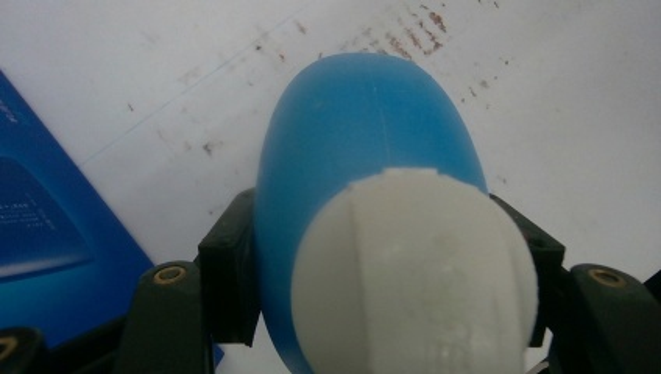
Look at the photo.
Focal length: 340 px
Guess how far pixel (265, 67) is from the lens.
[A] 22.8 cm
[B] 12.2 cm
A
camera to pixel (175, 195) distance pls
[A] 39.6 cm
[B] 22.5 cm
B
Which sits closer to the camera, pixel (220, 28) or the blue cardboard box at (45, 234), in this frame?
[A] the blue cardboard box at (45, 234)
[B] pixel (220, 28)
A
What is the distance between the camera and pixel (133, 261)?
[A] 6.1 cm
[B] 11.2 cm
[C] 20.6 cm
C
